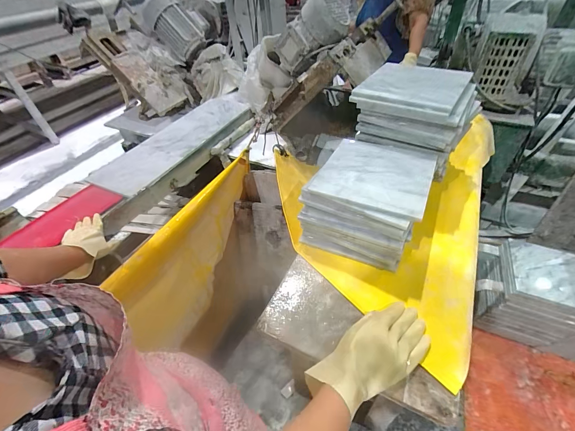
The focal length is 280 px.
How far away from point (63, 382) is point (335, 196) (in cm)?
42.3

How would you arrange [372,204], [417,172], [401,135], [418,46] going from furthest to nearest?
[418,46] > [401,135] > [417,172] > [372,204]

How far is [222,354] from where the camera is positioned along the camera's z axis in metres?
1.194

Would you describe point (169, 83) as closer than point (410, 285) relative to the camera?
No

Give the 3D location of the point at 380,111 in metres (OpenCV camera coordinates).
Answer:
(0.200, -0.225, 0.599)

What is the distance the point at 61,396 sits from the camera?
0.177 meters

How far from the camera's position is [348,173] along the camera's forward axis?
54.5cm

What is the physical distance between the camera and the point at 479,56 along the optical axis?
905 millimetres

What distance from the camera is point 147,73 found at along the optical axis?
3.628 ft

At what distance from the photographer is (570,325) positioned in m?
0.781

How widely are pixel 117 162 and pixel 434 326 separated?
93.4 cm

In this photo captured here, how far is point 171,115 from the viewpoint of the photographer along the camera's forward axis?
4.015 ft

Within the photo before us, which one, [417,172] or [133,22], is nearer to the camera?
[417,172]

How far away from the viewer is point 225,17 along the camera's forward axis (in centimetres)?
168.1

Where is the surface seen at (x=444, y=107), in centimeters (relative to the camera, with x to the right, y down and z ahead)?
(30.0, -20.6, 53.0)

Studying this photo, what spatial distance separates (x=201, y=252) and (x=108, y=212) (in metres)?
0.310

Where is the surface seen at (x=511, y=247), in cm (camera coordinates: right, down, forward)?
(70.7, 10.2, 87.3)

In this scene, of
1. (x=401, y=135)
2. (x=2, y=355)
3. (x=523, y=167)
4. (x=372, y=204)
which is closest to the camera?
(x=2, y=355)

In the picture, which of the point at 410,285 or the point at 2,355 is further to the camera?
the point at 410,285

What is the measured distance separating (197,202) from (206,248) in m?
0.187

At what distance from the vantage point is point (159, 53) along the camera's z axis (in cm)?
111.1

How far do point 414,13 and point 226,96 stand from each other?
1.027 meters

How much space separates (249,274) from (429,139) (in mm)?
833
